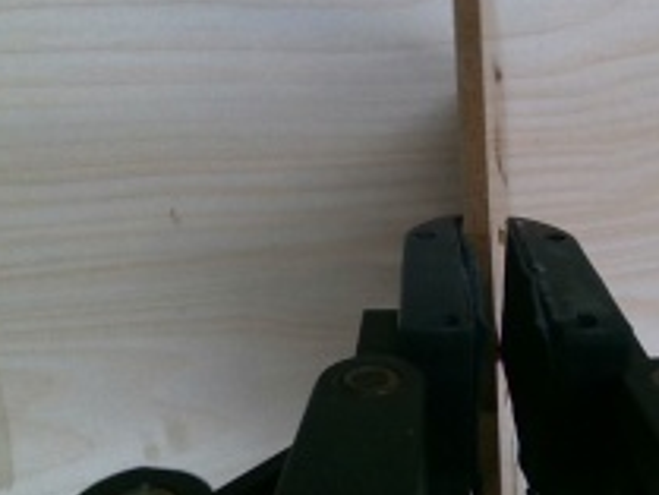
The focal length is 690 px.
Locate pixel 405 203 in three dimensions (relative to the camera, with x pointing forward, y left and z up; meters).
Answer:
(0.226, -0.026, 0.015)

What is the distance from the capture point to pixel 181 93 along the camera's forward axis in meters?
0.222

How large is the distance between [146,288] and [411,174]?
0.298ft

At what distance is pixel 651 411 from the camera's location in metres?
0.065

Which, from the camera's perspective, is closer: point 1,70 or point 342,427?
point 342,427

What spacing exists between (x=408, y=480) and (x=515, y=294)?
39mm

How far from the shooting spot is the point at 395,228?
0.742 ft

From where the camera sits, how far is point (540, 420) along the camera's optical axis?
79mm

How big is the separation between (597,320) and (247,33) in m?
0.175

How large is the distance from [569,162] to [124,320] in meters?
0.155

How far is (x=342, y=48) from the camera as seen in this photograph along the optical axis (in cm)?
22.6

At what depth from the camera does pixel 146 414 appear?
0.221 meters

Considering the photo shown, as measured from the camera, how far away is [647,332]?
23.1 centimetres

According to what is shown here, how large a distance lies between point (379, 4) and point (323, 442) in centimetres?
19.0

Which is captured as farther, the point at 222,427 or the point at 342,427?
the point at 222,427

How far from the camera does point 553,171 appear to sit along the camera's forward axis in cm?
23.0

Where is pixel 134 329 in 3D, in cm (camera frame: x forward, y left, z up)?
(22.1, 5.9, -2.5)

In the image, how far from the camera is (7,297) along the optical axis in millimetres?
218

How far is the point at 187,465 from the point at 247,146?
0.102 meters

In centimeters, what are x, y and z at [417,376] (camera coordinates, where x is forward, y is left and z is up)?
(7.5, -1.0, -1.4)
